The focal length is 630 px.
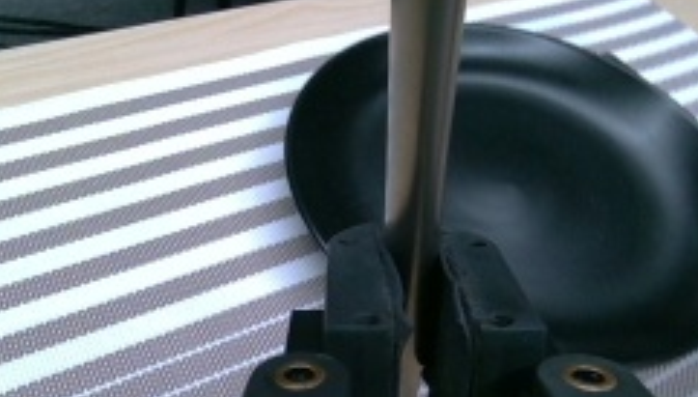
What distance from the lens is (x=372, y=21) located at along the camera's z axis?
38.8cm

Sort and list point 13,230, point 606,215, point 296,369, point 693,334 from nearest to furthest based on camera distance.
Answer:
point 296,369 → point 693,334 → point 13,230 → point 606,215

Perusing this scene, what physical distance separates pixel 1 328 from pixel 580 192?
0.828 feet

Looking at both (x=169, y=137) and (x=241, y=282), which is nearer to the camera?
(x=241, y=282)

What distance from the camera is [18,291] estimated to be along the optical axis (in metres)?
0.237

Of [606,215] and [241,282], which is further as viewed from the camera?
[606,215]

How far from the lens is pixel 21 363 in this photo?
218 millimetres

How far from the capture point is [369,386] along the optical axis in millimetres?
77

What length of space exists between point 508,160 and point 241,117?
0.133m

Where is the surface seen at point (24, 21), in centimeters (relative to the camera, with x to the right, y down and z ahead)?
(-68.1, -36.9, 134.8)

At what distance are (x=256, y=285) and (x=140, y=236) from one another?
0.054 metres

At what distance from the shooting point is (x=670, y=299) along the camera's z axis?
251 millimetres

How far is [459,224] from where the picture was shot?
10.85 inches

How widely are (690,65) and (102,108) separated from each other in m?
0.347

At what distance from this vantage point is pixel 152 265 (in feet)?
0.827

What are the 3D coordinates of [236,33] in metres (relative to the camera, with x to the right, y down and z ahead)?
(-0.064, -0.093, 0.365)

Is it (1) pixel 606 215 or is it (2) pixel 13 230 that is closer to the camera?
(2) pixel 13 230

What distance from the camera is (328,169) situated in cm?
27.9

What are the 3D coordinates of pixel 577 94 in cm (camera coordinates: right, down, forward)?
(12.1, -5.4, 33.4)

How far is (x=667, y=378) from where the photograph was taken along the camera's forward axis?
0.241 meters

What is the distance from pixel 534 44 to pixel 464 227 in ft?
0.415

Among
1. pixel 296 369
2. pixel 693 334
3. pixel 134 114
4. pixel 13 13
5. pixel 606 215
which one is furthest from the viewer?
pixel 13 13

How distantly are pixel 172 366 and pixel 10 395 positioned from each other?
5.4 centimetres
